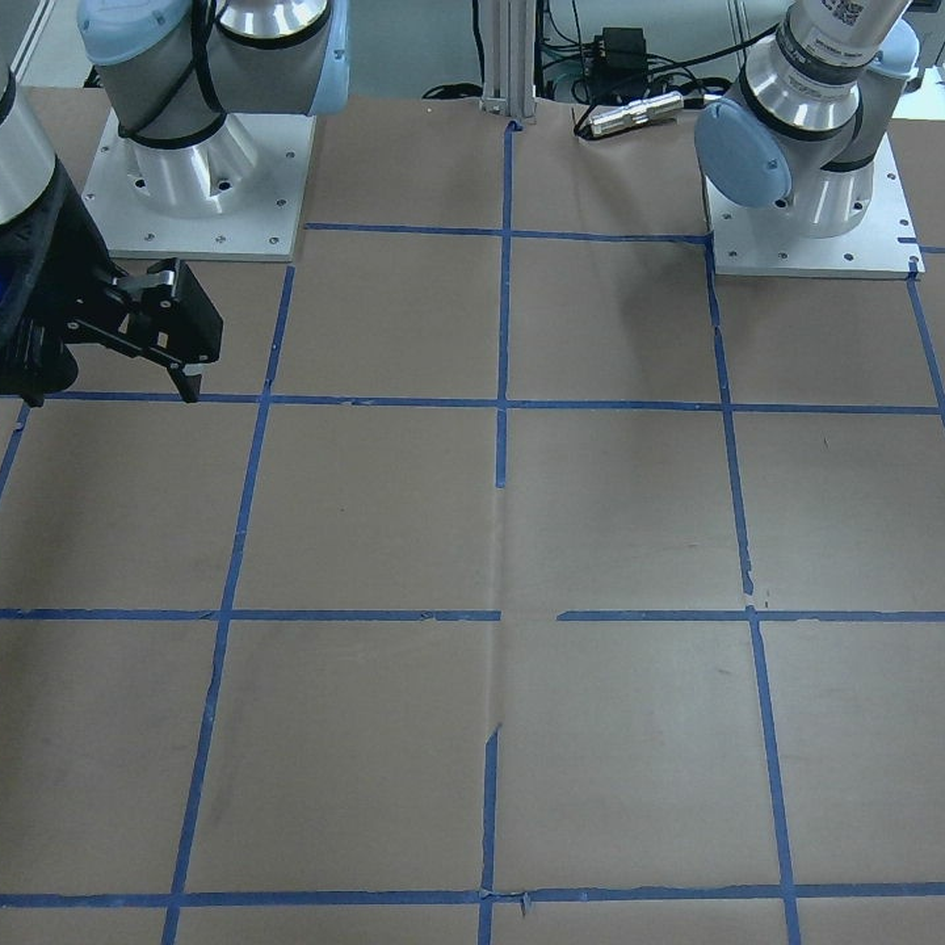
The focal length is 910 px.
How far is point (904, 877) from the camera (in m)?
0.757
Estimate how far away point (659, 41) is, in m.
2.328
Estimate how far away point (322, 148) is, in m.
1.154
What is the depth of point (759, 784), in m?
0.789
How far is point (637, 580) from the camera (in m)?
0.872
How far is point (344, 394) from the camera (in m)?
0.968
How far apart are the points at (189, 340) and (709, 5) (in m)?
2.306
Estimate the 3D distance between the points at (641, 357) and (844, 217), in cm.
31.4
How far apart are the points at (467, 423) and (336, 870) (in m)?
0.440
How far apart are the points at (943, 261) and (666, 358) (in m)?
0.377
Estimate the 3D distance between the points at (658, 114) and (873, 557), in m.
0.652
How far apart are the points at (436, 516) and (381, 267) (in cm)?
32.9
